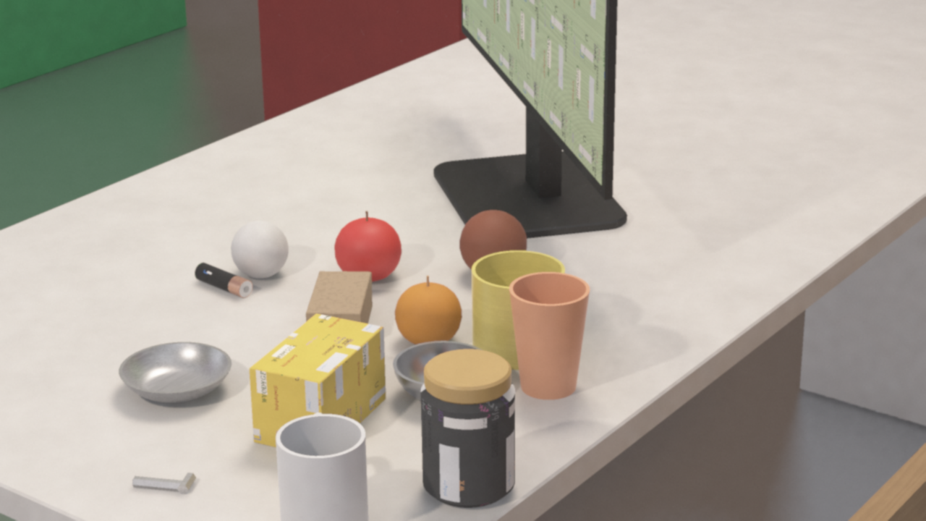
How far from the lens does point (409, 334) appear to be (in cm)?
164.1

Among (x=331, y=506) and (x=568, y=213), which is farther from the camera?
(x=568, y=213)

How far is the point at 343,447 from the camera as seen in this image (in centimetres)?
139.1

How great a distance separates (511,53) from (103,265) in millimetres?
493

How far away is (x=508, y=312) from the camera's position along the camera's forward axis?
1.60 m

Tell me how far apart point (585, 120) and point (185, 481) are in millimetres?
541

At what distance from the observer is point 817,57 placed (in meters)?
2.44

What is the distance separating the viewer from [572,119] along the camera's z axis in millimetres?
1772

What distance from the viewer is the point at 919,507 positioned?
46.49 inches

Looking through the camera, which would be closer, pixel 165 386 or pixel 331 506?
pixel 331 506

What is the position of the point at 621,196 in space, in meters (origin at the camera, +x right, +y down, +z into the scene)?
(0.173, -0.070, 1.993)

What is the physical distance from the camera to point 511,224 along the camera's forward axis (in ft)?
5.81

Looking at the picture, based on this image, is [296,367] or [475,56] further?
[475,56]

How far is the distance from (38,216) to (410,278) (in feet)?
1.43

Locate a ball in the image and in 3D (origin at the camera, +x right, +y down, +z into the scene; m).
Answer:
[260,249], at (-0.197, -0.011, 1.771)

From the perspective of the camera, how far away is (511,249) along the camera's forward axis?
1.76 meters

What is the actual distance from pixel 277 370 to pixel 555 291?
26.4 cm

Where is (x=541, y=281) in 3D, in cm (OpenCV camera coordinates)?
(6.8, 1.8, 158.1)
